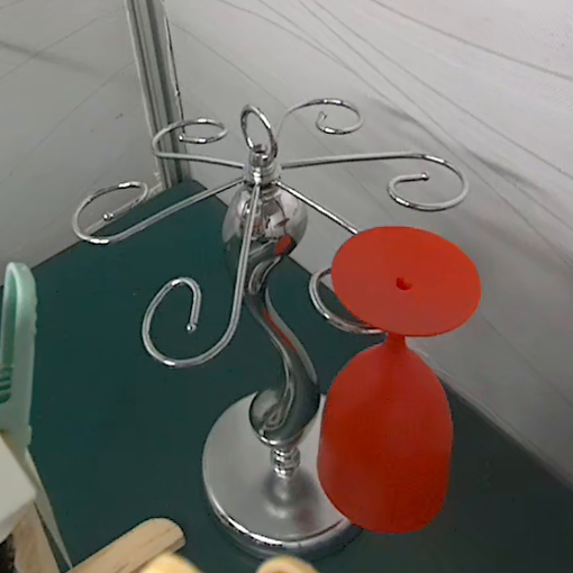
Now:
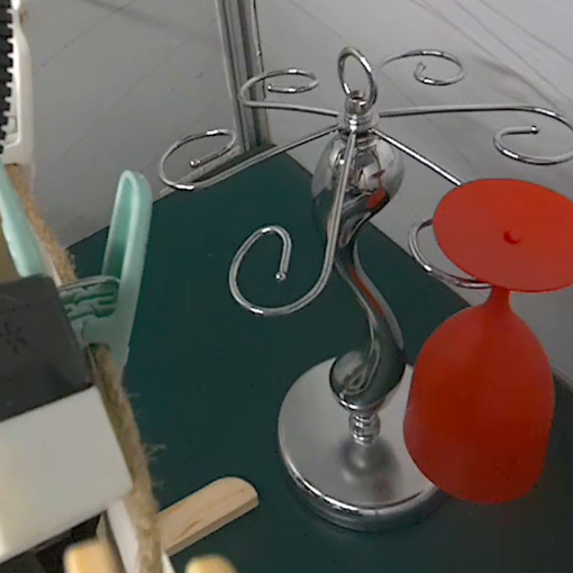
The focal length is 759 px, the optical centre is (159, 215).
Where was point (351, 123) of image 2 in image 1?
[255, 175]
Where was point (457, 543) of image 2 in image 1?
[375, 568]
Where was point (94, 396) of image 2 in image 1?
moved
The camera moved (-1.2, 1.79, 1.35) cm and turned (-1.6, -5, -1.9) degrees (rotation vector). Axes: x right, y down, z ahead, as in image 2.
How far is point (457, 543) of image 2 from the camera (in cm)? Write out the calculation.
Same point in image 1: (375, 568)
Lens distortion: small, but non-square pixels can throw off triangulation
Depth ≈ 57.5 cm
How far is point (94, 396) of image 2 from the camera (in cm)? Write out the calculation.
Same point in image 1: it moved, so can't triangulate
Depth ≈ 15.1 cm
